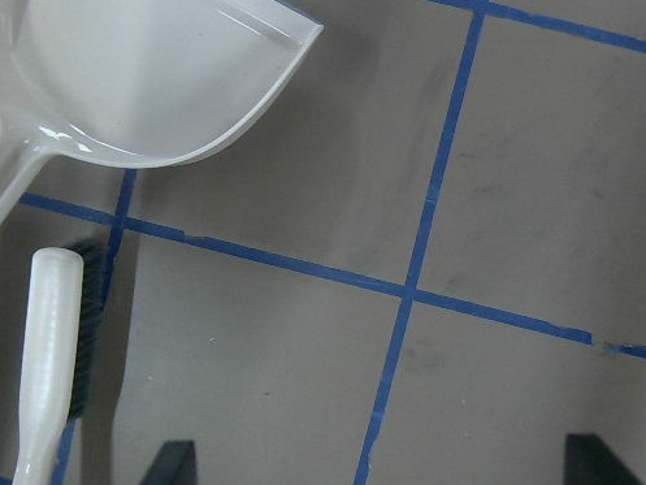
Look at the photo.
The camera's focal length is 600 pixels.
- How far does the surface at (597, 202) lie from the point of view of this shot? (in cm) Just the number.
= 47.9
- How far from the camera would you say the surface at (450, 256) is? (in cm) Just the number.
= 48.7
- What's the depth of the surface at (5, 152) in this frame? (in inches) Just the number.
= 15.7
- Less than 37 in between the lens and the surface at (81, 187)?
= yep
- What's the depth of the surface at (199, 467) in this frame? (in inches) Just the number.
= 19.9
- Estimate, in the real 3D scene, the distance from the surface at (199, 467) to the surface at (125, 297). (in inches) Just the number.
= 6.1
